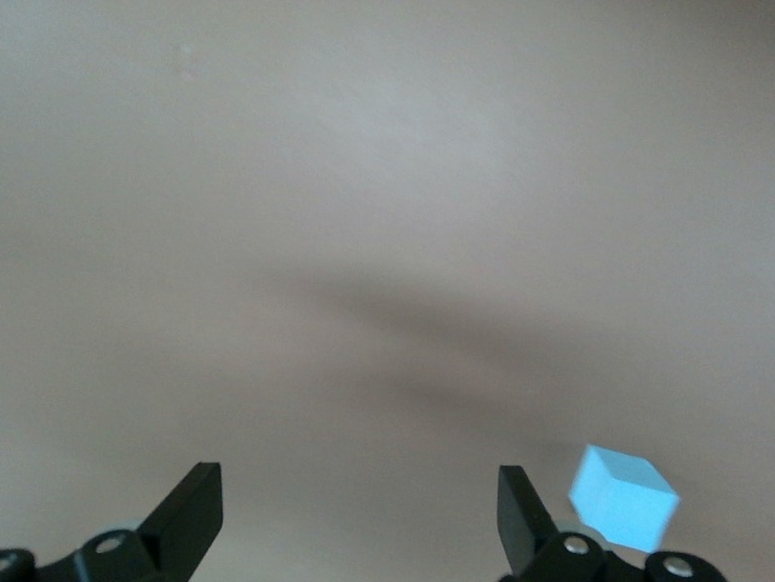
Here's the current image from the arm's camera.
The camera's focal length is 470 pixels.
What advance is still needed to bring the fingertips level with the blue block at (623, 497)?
24 cm
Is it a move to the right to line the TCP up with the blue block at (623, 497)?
yes
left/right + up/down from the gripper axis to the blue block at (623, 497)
22 cm right, 14 cm down
